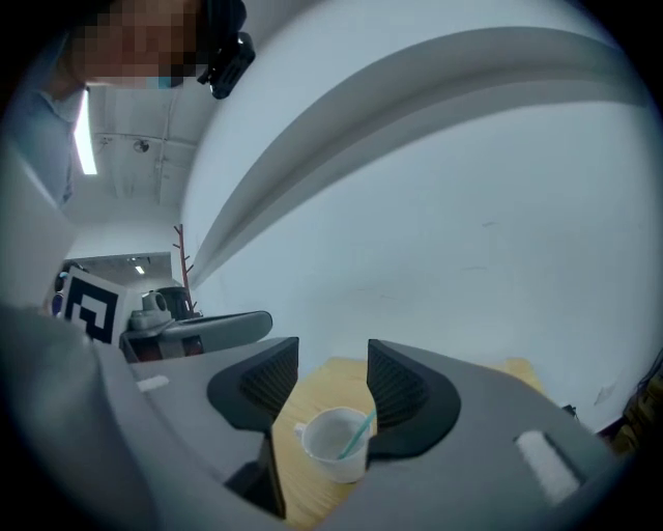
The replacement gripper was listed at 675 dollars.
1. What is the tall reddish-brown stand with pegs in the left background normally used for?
Hanging coats and hats
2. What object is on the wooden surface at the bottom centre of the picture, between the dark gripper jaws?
It is a white cup with a handle.
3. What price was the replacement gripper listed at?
675 dollars
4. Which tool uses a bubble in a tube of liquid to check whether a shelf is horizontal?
A spirit level
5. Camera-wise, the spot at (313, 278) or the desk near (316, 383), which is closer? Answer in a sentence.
It looks like the desk near (316, 383) is nearer.
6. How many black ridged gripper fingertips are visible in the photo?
There are two black ridged fingertips.
